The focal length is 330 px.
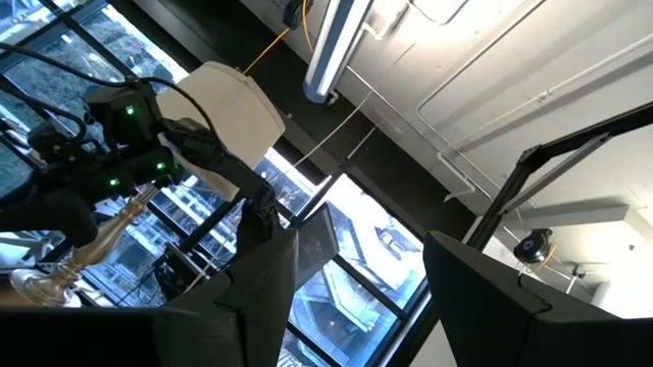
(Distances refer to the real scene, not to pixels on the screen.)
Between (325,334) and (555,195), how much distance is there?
254.6cm

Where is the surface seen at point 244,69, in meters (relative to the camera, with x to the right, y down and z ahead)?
(-0.893, -1.228, 3.454)

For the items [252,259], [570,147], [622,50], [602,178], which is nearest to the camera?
[252,259]

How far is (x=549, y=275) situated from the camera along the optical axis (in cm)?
328.9

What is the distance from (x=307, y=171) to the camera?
11.650 ft

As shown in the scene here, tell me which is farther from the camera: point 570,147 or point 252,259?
point 570,147

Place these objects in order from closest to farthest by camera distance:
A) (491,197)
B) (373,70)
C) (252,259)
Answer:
1. (252,259)
2. (373,70)
3. (491,197)

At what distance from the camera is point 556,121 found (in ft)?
7.756

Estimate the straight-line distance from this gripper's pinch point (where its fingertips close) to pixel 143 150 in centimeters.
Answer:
41.4

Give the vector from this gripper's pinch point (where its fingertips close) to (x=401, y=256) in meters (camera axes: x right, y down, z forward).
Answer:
(0.773, 0.739, 3.487)

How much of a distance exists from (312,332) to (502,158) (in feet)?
8.164

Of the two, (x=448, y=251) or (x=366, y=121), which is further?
(x=366, y=121)

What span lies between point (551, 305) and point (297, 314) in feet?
11.664

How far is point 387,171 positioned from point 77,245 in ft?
11.080

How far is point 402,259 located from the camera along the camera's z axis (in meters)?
3.593

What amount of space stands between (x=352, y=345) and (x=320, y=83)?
261.0 cm

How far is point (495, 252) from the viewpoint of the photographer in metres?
3.435

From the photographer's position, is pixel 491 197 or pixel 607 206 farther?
pixel 491 197

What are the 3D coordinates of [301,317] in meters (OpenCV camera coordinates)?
(-0.286, 1.335, 3.363)

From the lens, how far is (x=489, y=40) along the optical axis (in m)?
2.204

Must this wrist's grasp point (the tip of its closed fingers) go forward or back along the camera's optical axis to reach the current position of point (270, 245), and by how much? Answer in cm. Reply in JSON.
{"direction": "back", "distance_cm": 1.8}

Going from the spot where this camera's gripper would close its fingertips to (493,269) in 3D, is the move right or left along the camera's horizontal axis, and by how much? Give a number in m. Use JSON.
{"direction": "right", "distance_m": 0.028}

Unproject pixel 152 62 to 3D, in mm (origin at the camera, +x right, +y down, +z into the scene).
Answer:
(-1856, -1303, 3435)

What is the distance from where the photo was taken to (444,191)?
12.144ft

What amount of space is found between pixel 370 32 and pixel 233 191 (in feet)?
8.065

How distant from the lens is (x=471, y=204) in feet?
12.160

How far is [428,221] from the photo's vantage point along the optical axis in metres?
3.596
